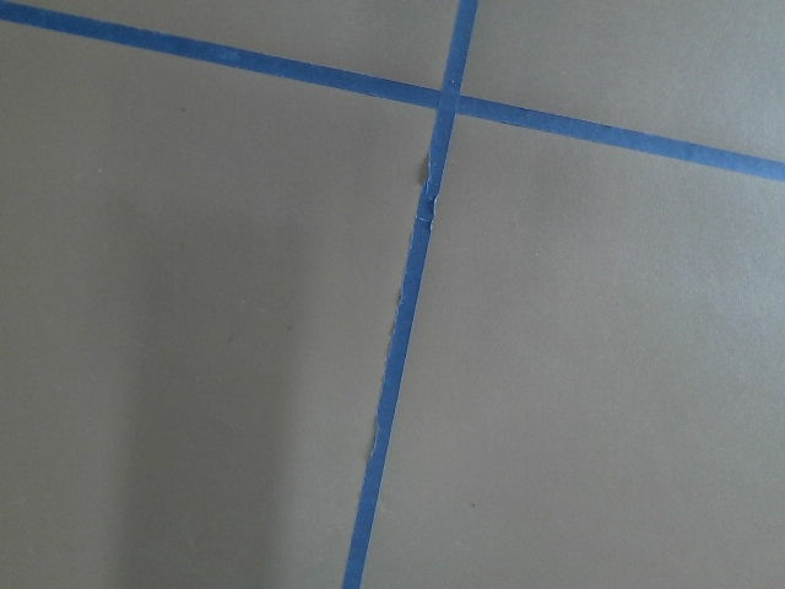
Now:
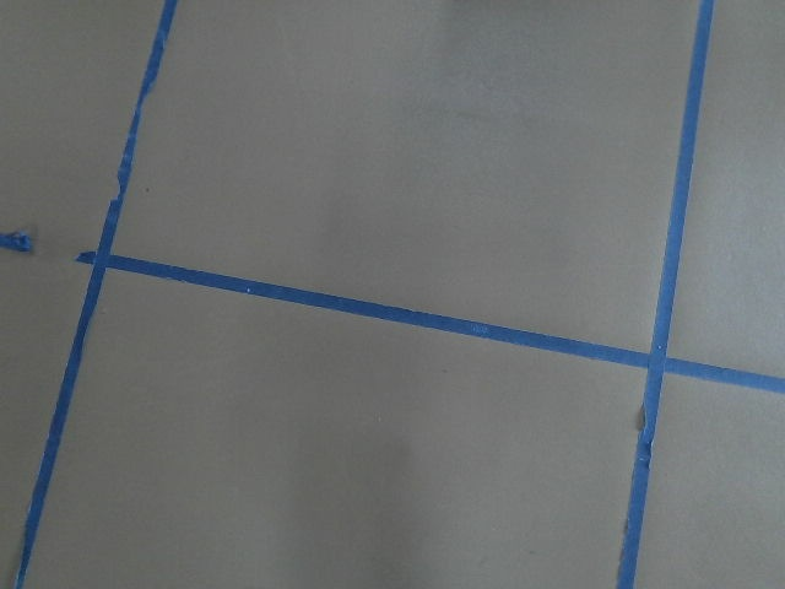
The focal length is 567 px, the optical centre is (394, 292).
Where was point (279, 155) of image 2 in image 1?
out of view
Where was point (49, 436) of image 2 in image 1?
out of view
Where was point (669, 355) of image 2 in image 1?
[463, 92]
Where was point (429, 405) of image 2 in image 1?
[164, 152]
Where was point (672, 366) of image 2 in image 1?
[466, 106]
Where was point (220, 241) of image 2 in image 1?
out of view
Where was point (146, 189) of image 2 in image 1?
out of view
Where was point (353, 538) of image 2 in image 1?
[73, 313]
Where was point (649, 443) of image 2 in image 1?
[432, 200]
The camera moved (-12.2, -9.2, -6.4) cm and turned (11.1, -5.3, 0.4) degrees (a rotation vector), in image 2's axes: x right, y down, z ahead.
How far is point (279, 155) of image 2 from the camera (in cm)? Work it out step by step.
Match in image 1: out of view, so can't triangulate
Depth ~ 42.2 cm
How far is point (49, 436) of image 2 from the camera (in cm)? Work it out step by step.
Match in image 1: out of view, so can't triangulate
Depth ~ 40.5 cm
